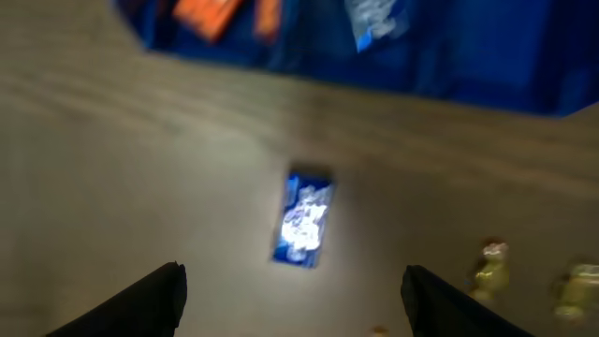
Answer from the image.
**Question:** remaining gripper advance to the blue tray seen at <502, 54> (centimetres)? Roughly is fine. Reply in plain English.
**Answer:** For the fingertips to be even with the blue tray seen at <502, 54>, the arm must advance 18cm.

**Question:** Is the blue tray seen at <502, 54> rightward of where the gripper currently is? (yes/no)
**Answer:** yes

